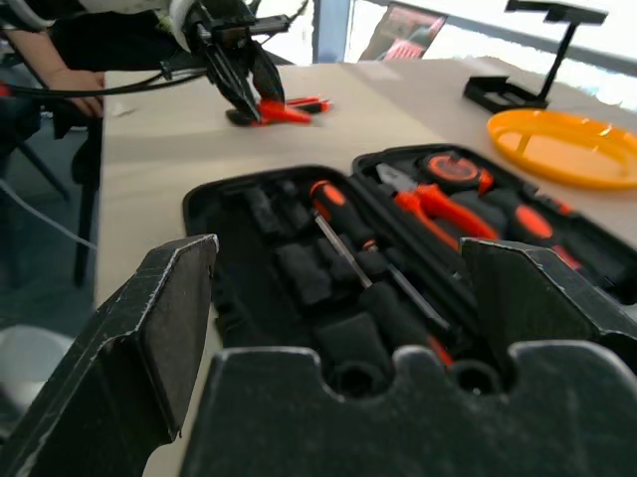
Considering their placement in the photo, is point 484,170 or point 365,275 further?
point 484,170

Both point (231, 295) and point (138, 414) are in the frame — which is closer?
point (138, 414)

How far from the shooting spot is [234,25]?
0.314 meters

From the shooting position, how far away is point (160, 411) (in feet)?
0.213

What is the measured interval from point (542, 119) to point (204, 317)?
0.578 meters

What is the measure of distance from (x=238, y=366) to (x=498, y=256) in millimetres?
60

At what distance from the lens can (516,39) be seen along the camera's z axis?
0.978m

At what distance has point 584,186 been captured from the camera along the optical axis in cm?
40.9

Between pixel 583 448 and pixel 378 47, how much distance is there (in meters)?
1.313

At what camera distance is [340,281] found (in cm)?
25.0

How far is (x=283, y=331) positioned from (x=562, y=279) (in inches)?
7.14

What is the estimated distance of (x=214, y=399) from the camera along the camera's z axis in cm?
4.6

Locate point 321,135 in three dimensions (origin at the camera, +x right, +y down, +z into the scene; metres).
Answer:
(0.007, -0.118, 0.478)

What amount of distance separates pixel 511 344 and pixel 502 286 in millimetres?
12

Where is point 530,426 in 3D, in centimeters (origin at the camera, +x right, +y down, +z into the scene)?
(2.3, 2.1, 4.2)

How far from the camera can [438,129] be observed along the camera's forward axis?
0.518 meters

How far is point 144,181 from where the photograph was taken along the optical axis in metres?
0.367

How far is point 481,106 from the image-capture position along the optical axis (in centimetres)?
60.1

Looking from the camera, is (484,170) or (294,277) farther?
(484,170)

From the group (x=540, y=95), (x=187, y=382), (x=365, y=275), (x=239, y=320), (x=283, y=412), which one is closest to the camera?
(x=283, y=412)

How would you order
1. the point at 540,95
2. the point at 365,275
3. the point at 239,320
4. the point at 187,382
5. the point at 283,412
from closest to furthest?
the point at 283,412 → the point at 187,382 → the point at 239,320 → the point at 365,275 → the point at 540,95

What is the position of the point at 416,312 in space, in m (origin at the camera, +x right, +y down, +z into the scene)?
(0.061, 0.049, 0.240)

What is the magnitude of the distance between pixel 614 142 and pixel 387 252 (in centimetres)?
40.0
